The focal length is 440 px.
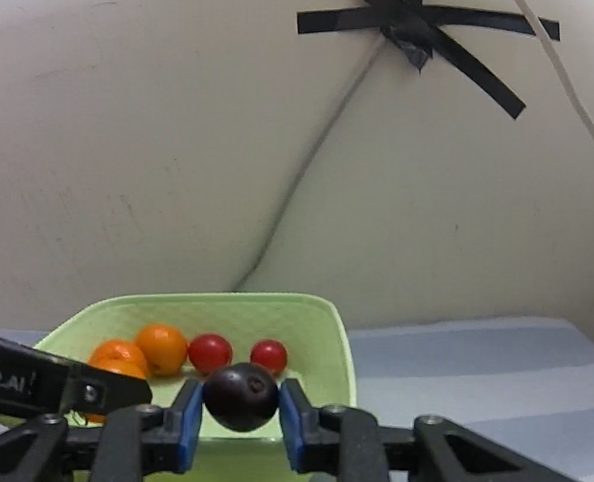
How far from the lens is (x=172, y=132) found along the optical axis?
1.074 feet

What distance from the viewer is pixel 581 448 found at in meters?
0.189

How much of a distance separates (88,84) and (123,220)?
0.119m

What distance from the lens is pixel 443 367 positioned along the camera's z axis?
0.959ft

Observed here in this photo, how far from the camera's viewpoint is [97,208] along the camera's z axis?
34.1 centimetres

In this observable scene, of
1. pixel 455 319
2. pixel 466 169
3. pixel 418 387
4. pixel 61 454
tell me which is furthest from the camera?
pixel 455 319

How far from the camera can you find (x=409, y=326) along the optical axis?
360 mm

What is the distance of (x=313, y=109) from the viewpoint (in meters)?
0.326

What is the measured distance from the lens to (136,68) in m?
0.312

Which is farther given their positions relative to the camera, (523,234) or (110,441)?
(523,234)

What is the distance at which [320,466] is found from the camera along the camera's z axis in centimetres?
9.0

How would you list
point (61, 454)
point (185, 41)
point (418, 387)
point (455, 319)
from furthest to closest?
point (455, 319)
point (185, 41)
point (418, 387)
point (61, 454)

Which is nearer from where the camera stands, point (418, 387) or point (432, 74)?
point (418, 387)

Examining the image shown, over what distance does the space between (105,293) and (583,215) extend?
0.445 meters

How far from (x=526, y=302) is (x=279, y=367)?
0.809ft

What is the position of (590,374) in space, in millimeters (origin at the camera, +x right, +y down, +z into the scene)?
(225, 91, 265)

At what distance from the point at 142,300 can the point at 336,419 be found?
236 millimetres

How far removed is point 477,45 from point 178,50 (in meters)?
0.238

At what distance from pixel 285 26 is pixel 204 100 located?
3.34 inches

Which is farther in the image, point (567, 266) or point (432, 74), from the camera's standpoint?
point (567, 266)

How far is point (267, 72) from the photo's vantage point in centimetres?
31.8

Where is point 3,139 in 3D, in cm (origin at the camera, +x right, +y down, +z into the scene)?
(-25.6, -9.8, 32.1)

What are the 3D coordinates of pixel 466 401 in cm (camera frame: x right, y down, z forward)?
(10.8, 9.6, 24.8)
